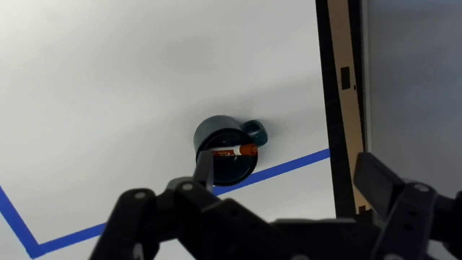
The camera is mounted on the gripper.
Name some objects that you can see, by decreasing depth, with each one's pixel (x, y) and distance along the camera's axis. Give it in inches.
orange marker: [248, 149]; 16.3 in
dark teal mug: [219, 131]; 16.1 in

